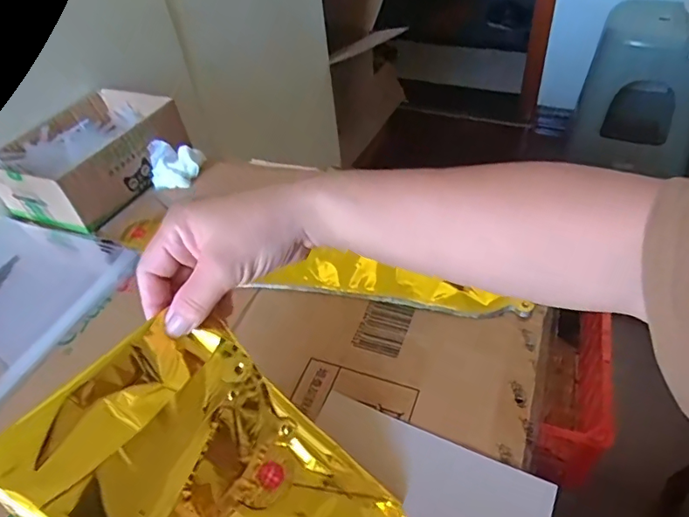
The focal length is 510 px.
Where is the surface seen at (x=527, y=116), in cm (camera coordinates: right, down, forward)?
(78.6, -60.7, 215.0)

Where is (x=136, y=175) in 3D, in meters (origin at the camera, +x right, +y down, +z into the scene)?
(-0.241, -0.097, 0.594)

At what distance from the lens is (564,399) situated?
0.790 meters

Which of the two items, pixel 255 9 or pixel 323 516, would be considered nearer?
pixel 323 516

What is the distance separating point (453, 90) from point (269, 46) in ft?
4.120

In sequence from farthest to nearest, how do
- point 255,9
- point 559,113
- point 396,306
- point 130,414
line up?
point 559,113 → point 255,9 → point 396,306 → point 130,414

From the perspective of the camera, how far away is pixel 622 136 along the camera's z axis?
183.3 centimetres

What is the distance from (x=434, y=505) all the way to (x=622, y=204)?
22.3cm

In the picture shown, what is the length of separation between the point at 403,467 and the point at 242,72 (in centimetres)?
134.1

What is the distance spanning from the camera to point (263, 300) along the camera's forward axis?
0.455 meters

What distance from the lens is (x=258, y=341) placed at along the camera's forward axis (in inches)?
18.04

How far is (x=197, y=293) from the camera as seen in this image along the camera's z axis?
29.2 cm

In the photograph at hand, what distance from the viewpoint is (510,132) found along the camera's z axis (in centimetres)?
219.0

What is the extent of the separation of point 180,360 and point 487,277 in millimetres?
189

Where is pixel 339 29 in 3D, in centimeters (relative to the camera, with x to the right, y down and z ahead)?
(-1.9, -84.1, 186.2)

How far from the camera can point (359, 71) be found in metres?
1.822

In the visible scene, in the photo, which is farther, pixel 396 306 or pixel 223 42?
pixel 223 42

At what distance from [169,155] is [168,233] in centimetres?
33.5

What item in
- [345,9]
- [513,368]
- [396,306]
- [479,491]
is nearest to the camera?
[479,491]

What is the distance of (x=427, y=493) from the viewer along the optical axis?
0.339m

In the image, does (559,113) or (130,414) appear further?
(559,113)

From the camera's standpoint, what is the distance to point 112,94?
26.01 inches

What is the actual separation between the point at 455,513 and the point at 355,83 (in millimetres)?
1751
